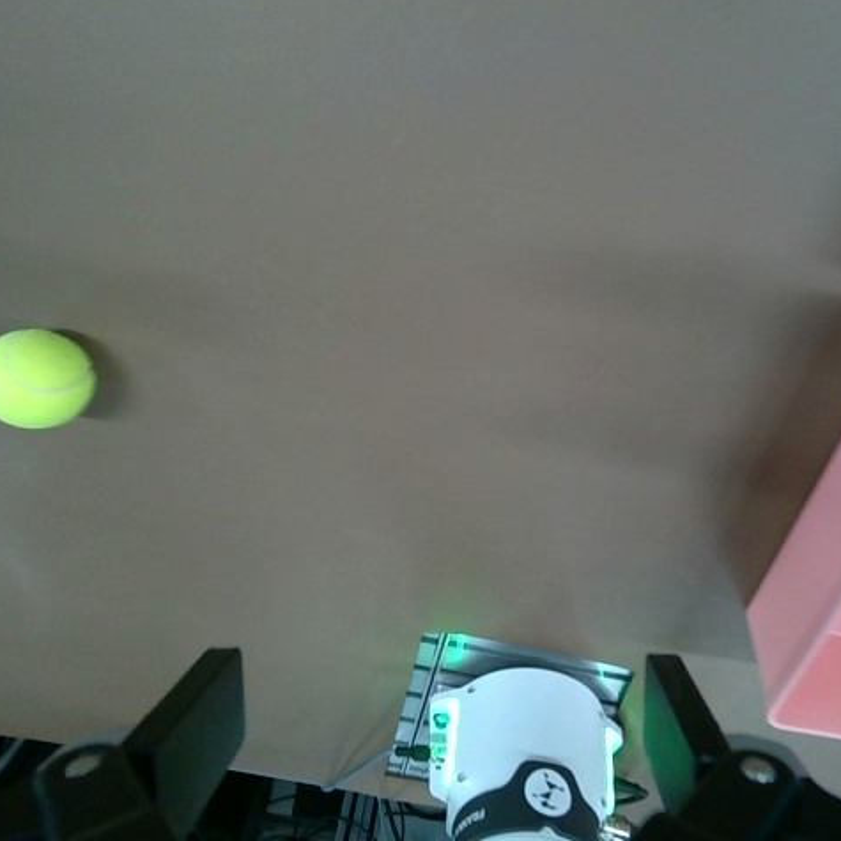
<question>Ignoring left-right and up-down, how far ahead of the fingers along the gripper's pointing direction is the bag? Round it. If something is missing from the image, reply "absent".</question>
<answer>absent</answer>
